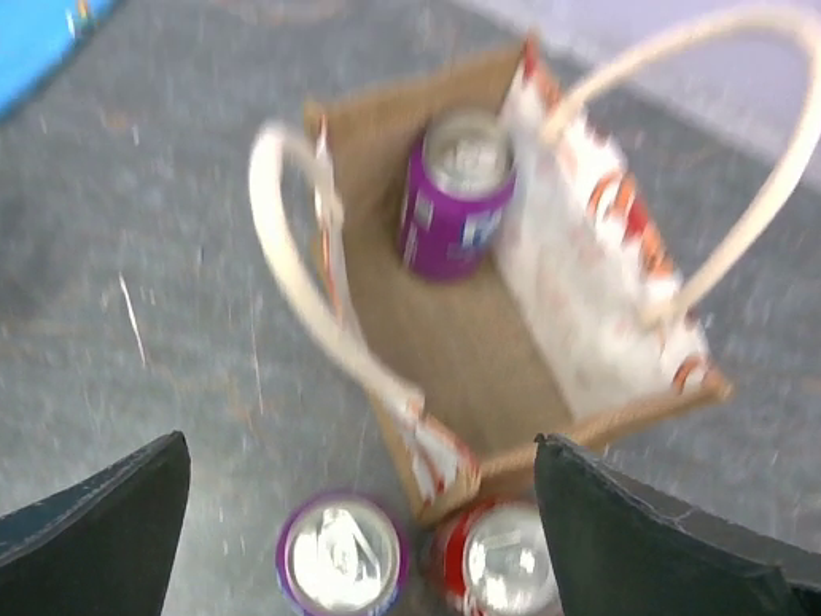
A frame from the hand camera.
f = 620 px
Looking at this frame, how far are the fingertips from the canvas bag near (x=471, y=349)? around 305 mm
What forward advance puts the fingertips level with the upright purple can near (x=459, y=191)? around 223 mm
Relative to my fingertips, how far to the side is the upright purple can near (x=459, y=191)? right by 54 mm
